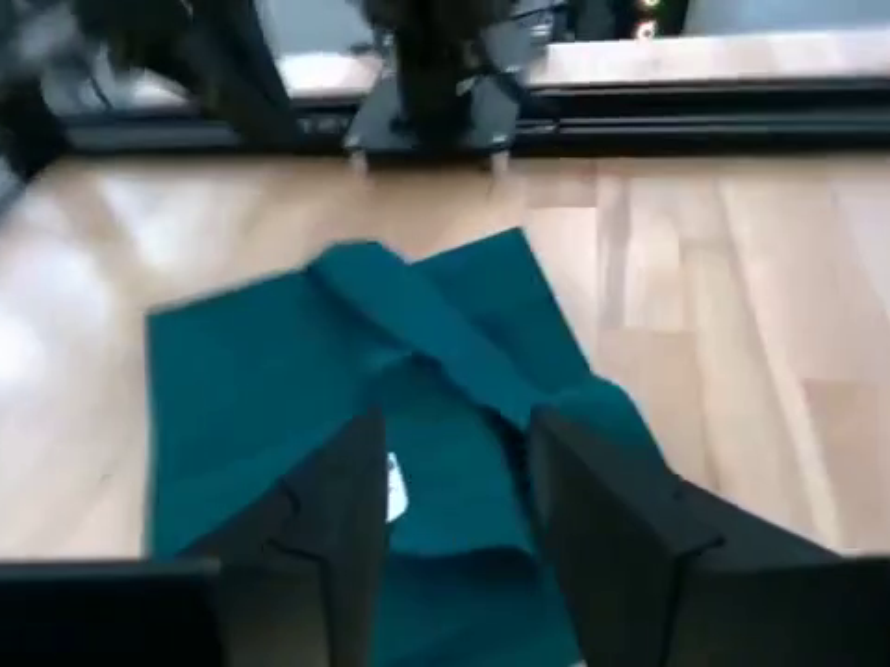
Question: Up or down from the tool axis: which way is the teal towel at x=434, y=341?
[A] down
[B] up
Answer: A

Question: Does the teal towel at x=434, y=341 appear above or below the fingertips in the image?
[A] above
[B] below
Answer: A

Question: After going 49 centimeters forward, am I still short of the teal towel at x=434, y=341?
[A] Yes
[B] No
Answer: B

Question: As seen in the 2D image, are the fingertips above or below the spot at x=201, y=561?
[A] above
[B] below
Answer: A

